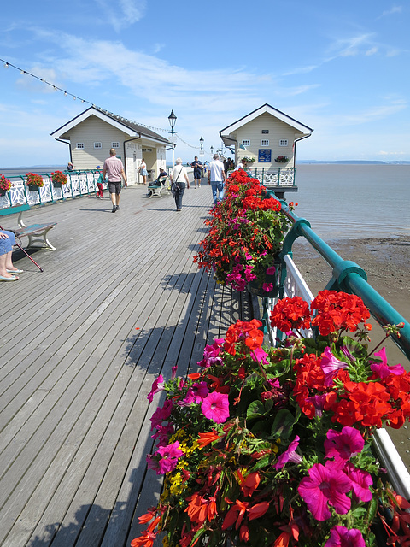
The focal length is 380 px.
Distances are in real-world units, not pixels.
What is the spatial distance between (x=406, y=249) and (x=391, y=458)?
18051mm

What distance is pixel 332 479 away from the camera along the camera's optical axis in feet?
2.89

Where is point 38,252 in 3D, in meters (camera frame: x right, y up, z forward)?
(-3.26, 0.41, 7.47)

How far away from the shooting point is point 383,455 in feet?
3.76

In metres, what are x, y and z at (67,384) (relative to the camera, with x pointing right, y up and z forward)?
(-1.13, -0.91, 3.15)

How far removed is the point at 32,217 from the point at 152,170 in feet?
64.1

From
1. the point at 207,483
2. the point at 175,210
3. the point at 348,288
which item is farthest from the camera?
the point at 175,210

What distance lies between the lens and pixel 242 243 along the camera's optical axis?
144 inches

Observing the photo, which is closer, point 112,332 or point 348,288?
point 348,288

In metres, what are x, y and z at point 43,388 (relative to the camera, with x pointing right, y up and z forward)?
(-1.31, -0.93, 3.09)

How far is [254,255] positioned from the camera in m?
3.63

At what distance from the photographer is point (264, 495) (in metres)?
1.04

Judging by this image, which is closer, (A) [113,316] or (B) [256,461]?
(B) [256,461]

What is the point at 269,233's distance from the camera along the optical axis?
3.71 metres

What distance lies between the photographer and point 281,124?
24.8 metres

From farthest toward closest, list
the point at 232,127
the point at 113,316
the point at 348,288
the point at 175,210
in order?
1. the point at 232,127
2. the point at 175,210
3. the point at 113,316
4. the point at 348,288

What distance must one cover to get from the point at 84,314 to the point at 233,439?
373cm

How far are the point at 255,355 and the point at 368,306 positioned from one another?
486mm

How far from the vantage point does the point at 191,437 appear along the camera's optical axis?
1.32 metres

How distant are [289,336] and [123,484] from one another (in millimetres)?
1400

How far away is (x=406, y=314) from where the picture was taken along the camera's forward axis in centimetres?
955

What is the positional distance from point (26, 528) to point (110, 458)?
0.56m

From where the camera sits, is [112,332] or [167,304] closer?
[112,332]
